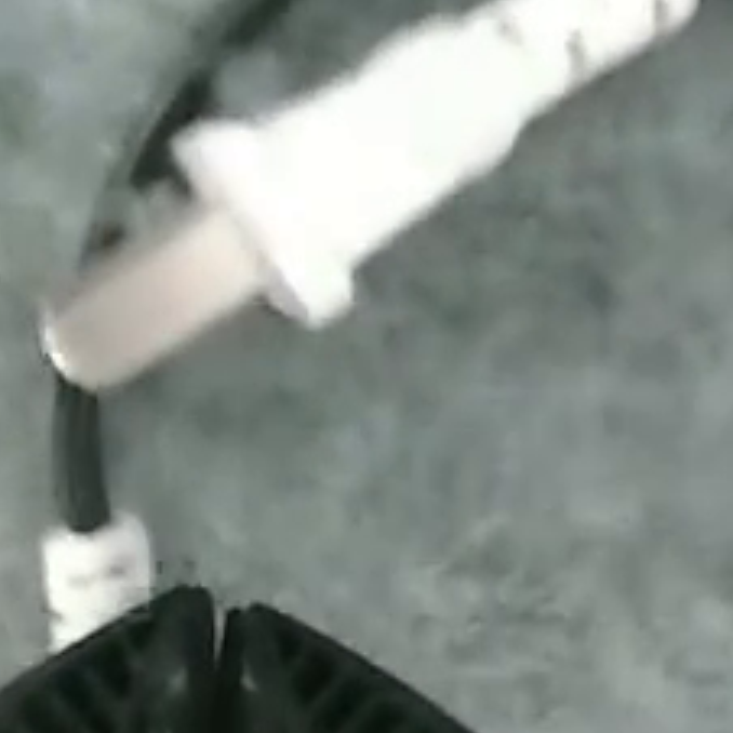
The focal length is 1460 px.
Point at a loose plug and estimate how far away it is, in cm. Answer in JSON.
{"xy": [403, 115], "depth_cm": 10.6}
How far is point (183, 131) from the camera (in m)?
0.117
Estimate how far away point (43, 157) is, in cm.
11.8
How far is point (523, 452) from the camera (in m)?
0.130
